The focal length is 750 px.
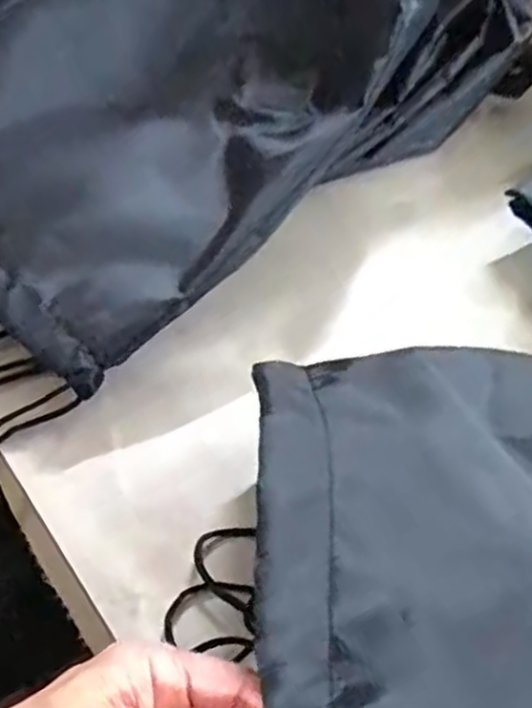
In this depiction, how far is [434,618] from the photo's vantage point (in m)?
0.240

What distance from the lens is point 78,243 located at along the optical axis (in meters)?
0.466

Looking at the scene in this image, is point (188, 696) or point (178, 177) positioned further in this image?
point (178, 177)

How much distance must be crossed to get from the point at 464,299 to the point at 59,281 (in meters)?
0.262

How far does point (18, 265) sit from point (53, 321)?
0.153ft

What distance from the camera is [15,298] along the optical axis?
1.441 feet

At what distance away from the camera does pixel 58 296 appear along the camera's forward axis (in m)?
0.439

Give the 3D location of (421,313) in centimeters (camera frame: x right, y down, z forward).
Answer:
(9.9, -2.1, 51.4)

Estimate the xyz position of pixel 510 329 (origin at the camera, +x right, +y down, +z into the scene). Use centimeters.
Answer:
(15.5, -1.0, 51.3)

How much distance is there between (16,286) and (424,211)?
28.7 centimetres

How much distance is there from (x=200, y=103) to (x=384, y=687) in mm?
456

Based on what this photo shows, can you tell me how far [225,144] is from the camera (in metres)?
0.540

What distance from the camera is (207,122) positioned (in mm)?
558

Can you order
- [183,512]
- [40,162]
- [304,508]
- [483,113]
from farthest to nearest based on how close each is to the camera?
[483,113], [40,162], [183,512], [304,508]

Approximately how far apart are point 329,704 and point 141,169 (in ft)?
1.230

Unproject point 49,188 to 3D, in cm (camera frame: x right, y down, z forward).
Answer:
(-13.7, -9.9, 48.5)

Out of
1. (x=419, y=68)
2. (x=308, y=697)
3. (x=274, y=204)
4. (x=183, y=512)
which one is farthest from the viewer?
(x=419, y=68)

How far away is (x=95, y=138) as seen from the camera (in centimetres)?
51.7

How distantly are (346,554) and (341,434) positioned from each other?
5.1 centimetres

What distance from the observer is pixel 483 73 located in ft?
1.965

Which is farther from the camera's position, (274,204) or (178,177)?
(178,177)

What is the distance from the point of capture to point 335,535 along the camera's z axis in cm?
24.6

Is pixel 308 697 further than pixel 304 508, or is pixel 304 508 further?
pixel 304 508
